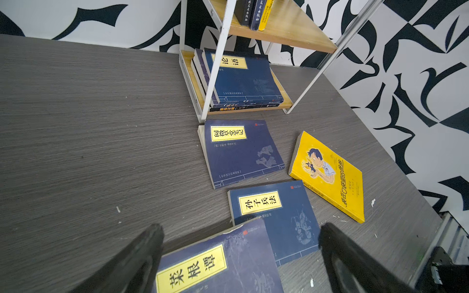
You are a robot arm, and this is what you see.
Query: I'm trying to figure out which is closer to the gripper's fingertips, the yellow label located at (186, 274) or the yellow book located at (328, 174). Which is it?
a. the yellow label
b. the yellow book
Result: a
Query: To get to the yellow label in this view, which way must the navy book located at (279, 202) slide, left or right?
a. right
b. left
Result: b
Query: The navy book located at (279, 202) doesn't move, so does the yellow label have to travel farther from the camera or closer to the camera to get to it?
a. farther
b. closer
Result: a
Query: Quick one: in the image, is the yellow label down or up from the navy book located at (279, 202)?
a. down
b. up
Result: a
